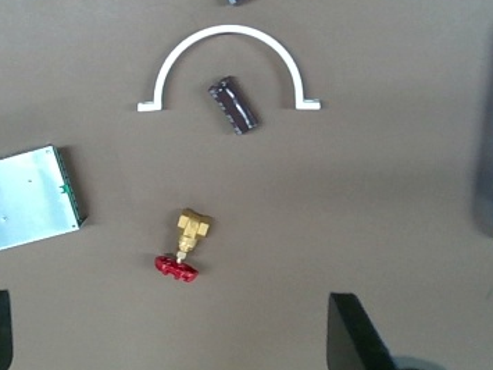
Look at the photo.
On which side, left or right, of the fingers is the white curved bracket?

right

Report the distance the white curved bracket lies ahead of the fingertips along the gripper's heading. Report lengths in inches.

16.7

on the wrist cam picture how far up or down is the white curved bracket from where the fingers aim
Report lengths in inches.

1.6 up

